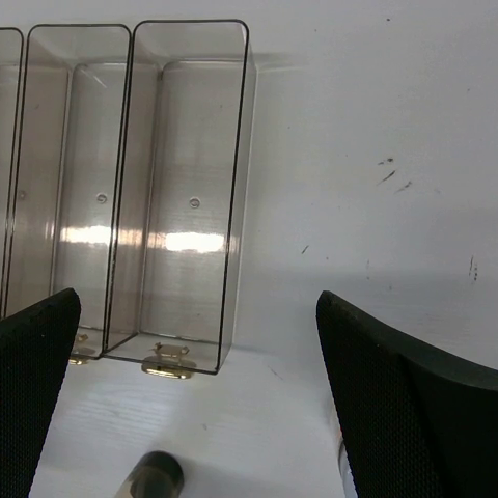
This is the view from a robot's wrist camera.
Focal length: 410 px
**Question:** Tell me how far the end effector's fingertips are from the dark cap at (155, 475). Answer in m.
**Answer:** 0.220

